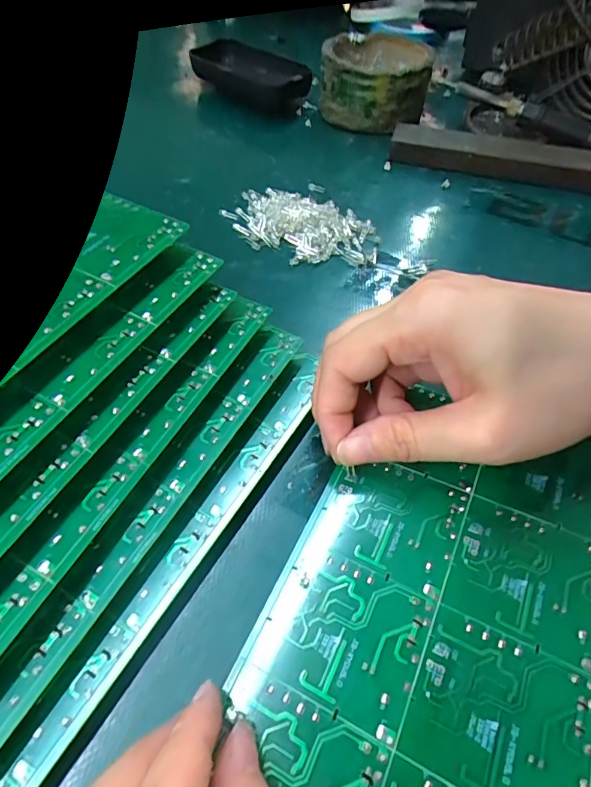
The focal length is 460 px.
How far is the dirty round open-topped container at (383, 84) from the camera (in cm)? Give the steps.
Opposite edges: (320, 83), (429, 83)
Real size ≈ 8.6 cm
Size in the image = 429 - 320 = 109 px
Depth = focal length · real size / size in the image = 460 · 8.6 / 109 = 36.3 cm
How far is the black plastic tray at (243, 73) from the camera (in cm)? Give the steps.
Opposite edges: (189, 51), (308, 93)
Real size ≈ 10.4 cm
Size in the image = √((308 - 189)² + (93 - 51)²) = 126 px
Depth = focal length · real size / size in the image = 460 · 10.4 / 126 = 38.0 cm
